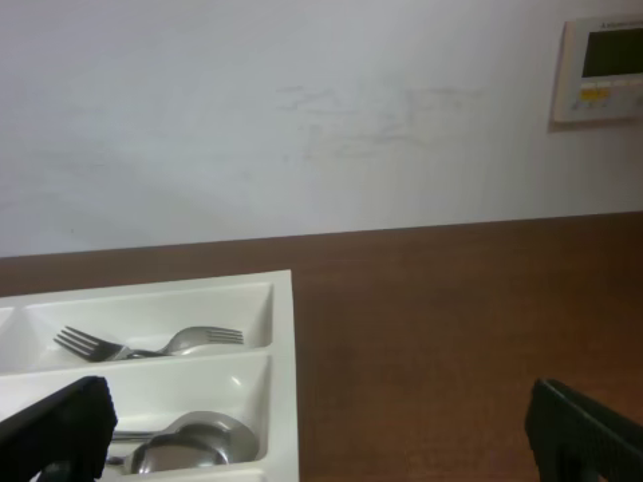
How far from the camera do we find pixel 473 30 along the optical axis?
0.532 m

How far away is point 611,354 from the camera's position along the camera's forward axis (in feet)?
1.234

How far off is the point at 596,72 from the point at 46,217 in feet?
2.523

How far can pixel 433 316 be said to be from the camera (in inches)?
17.37

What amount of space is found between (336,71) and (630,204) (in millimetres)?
475

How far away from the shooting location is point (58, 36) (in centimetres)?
51.7

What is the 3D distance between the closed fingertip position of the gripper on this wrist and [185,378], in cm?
26.6

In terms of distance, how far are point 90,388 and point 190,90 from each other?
1.734ft

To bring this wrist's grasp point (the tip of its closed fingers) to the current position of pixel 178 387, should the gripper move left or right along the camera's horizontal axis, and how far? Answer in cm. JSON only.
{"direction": "left", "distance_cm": 10.8}

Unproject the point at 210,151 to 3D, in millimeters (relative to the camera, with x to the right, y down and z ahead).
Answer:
(-150, -121, 586)

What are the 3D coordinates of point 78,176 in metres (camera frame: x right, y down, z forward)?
(-0.336, -0.090, 0.593)

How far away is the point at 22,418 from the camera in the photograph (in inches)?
2.79

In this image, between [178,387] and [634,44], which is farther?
[634,44]

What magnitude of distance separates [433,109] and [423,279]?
229 mm

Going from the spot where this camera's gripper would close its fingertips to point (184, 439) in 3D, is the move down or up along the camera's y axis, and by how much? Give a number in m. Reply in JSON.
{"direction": "down", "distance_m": 0.101}

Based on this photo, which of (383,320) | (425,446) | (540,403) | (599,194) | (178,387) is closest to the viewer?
(540,403)

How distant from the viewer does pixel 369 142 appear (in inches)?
23.17

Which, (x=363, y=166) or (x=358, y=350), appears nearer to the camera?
(x=358, y=350)

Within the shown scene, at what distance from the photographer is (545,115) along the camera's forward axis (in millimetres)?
580

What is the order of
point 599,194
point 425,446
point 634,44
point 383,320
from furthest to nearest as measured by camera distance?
point 599,194, point 634,44, point 383,320, point 425,446

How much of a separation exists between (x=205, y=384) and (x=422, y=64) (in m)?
0.452

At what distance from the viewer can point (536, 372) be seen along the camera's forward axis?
36.0cm

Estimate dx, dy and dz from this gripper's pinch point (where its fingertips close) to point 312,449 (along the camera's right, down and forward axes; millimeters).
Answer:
(-4, 112, 209)

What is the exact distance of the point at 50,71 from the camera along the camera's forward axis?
1.752 ft

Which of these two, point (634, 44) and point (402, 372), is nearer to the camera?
point (402, 372)

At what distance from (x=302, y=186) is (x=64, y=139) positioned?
12.72 inches

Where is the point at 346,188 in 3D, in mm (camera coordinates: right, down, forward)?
(35, -75, 617)
